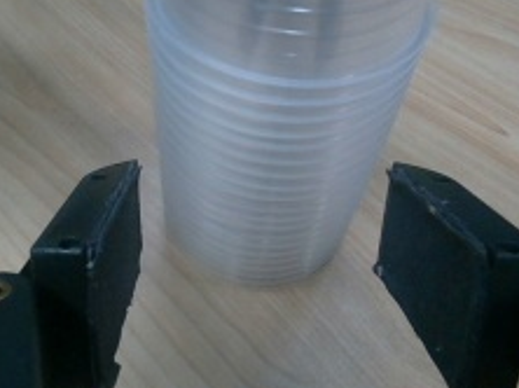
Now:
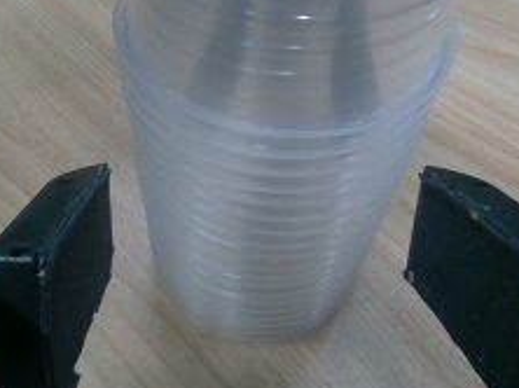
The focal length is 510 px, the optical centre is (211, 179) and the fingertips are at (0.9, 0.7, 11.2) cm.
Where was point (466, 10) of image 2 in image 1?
out of view
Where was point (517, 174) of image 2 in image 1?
[493, 144]
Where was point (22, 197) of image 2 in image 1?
[43, 160]
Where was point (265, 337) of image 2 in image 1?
[264, 281]
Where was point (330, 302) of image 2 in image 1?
[323, 250]
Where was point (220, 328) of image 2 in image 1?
[225, 272]
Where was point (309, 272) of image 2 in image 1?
[305, 216]
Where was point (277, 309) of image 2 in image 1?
[275, 254]
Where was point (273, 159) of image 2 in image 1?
[279, 106]
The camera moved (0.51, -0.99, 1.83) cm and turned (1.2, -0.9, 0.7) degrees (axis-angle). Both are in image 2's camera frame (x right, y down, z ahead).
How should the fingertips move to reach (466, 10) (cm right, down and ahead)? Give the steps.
Match in image 1: out of view, so can't triangulate
Depth ≈ 28.4 cm
Right of the camera = (x − centre x) × depth ÷ focal length = (466 − 211) × 28.4 ÷ 510 = 14.2 cm
Down from the camera = (y − centre y) × depth ÷ focal length = (10 − 179) × 28.4 ÷ 510 = -9.4 cm
Offset = (right, down, depth) − fingertips = (14.2, -9.4, 28.4) − (0.9, 0.7, 11.2) = (13.3, -10.1, 17.2) cm
Between the fingers? no
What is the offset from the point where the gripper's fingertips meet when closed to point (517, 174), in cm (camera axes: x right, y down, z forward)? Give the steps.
Match in image 1: (493, 144)
Lens distortion: small
Without the rotation = (493, 144) rotated by (-1.2, 0.9, -0.7) degrees = (503, 151)
Parallax in y = 151 − 174 = -23 px
Pixels from centre = 151 − 179 = -28 px
Depth = (focal length × move down − pixels from centre × move ahead) ÷ parallax = (510 × (-0.99) − (-28) × 1.83) ÷ (-23) = (-504.9 − (-51.24)) ÷ (-23) = -453.66 ÷ (-23) = 19.7 cm
Right of the camera = (x − centre x) × depth ÷ focal length = (517 − 211) × 19.7 ÷ 510 = 11.8 cm
Down from the camera = (y − centre y) × depth ÷ focal length = (174 − 179) × 19.7 ÷ 510 = -0.2 cm
Offset = (right, down, depth) − fingertips = (11.8, -0.2, 19.7) − (0.9, 0.7, 11.2) = (10.9, -0.9, 8.5) cm
Between the fingers? no
